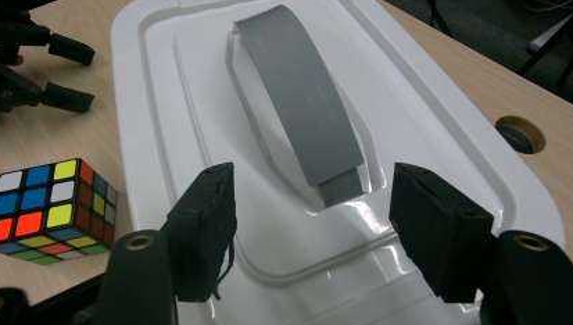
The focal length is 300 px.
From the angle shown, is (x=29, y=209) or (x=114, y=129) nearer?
(x=29, y=209)

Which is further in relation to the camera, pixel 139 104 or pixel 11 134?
pixel 11 134

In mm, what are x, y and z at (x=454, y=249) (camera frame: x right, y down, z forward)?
(39, 20, 70)

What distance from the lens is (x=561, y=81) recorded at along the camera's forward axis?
1.222 metres

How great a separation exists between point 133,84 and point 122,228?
12.4 cm

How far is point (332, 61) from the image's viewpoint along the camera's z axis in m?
0.242

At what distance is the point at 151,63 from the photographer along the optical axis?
23.4cm

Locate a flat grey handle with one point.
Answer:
[303,95]

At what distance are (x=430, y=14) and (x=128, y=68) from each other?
1.666 meters

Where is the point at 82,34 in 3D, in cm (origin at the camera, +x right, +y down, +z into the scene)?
(-26.3, -16.6, 38.7)

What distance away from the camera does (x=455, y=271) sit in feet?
0.236

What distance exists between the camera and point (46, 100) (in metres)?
0.283

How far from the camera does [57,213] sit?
20.1 centimetres

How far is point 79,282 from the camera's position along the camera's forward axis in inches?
9.15

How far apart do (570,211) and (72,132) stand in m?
0.482

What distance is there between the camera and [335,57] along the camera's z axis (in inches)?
9.63

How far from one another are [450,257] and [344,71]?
0.625ft
